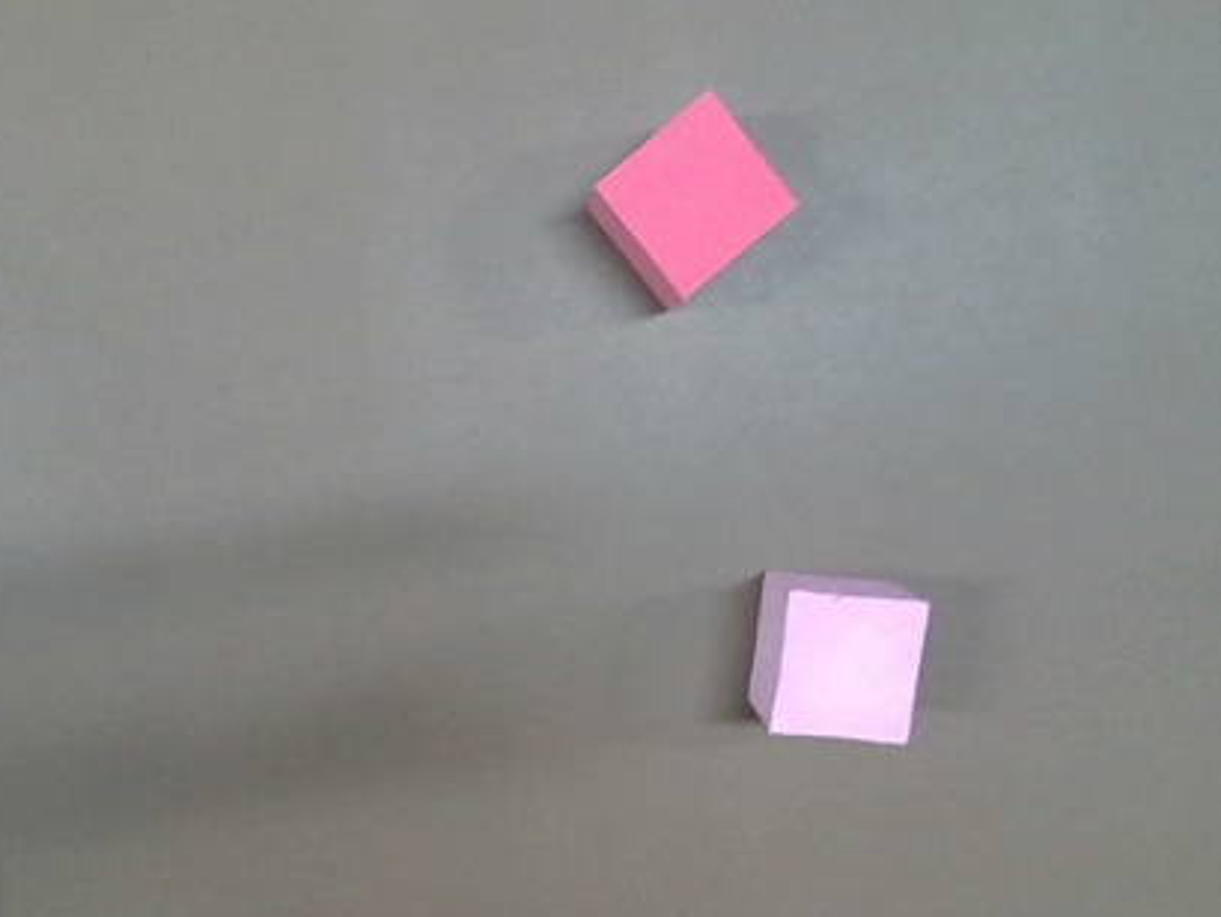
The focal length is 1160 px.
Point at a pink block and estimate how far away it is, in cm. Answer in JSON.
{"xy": [695, 195], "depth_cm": 46.3}
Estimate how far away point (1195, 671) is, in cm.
54.5
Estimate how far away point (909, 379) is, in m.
0.530
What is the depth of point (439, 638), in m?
0.551
